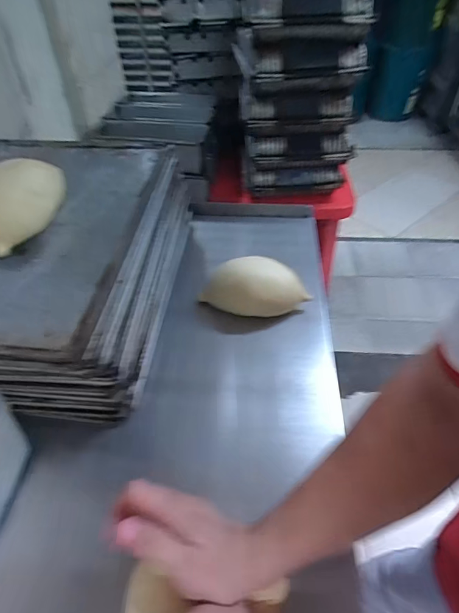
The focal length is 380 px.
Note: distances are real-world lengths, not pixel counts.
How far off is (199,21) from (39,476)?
150.5 cm

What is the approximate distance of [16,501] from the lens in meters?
0.45

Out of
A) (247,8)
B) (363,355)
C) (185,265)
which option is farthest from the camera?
(363,355)

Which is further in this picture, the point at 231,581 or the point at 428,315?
the point at 428,315

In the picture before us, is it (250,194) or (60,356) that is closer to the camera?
(60,356)

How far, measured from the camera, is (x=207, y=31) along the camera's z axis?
1.35 metres

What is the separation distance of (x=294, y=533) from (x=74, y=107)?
46.01 inches

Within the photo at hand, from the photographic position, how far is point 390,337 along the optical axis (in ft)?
5.63

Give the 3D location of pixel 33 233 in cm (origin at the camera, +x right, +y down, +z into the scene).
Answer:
(-25.6, -9.6, 49.9)

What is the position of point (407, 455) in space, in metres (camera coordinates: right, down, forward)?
(0.146, 0.122, 0.314)

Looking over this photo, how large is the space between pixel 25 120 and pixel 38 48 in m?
0.16

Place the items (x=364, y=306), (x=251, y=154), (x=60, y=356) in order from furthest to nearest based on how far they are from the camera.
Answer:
1. (x=364, y=306)
2. (x=251, y=154)
3. (x=60, y=356)

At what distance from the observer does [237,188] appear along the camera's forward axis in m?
1.20

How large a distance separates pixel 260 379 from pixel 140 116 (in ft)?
3.44

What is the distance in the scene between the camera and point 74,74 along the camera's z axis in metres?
1.10

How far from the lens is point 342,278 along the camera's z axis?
1.96 metres

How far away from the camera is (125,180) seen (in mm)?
603

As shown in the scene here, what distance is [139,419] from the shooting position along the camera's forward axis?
49.2 cm

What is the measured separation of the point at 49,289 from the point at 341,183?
0.93m

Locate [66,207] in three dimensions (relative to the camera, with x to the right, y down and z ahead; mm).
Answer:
(-233, -141, 545)

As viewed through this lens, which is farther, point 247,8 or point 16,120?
point 247,8

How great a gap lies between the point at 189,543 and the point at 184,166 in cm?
98.0

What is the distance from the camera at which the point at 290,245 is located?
749mm
